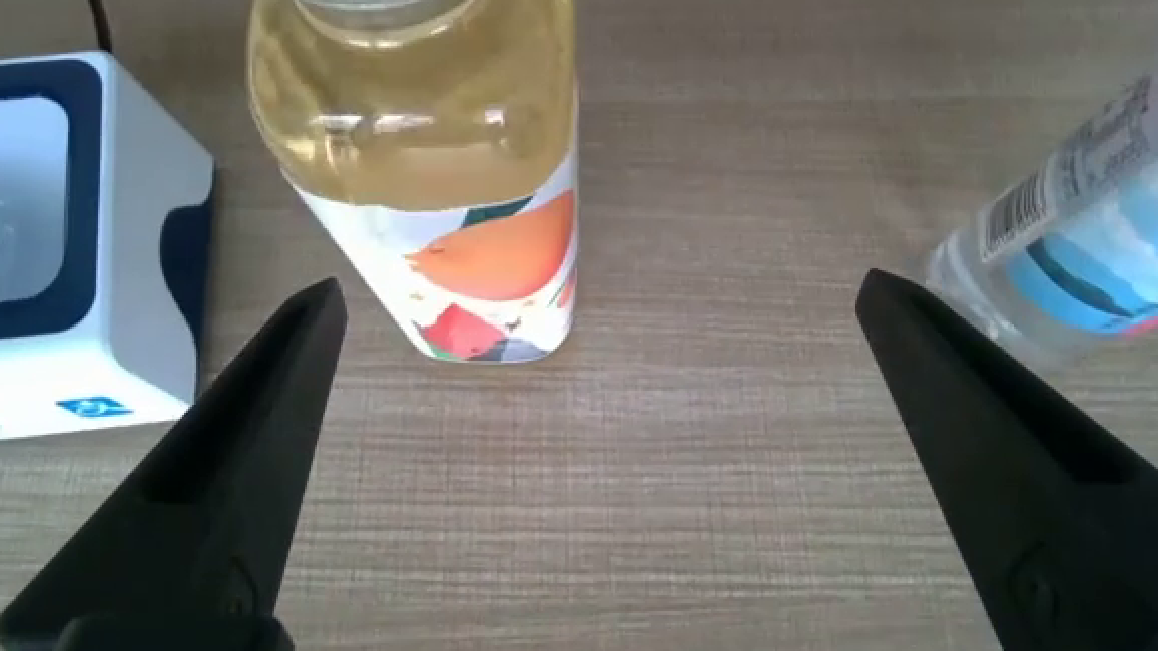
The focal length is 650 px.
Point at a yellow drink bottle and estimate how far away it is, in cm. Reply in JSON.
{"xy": [433, 193], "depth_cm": 11.2}
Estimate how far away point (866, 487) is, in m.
0.205
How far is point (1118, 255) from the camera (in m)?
0.158
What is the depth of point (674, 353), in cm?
22.4
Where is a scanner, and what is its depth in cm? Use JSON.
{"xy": [29, 333], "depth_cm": 17.4}
